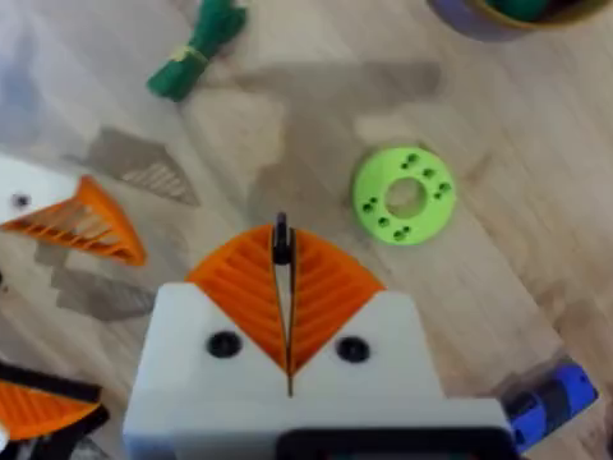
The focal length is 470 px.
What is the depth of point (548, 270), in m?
0.454
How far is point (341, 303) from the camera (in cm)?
16.2
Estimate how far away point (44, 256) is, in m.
0.435
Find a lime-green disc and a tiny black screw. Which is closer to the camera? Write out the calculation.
Lime-green disc: at (396, 164), depth ≈ 40.1 cm
Tiny black screw: at (222, 343), depth ≈ 14.0 cm
Depths: 14.0 < 40.1
Closer: tiny black screw
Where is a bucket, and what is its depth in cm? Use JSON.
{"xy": [498, 24], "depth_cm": 31.0}
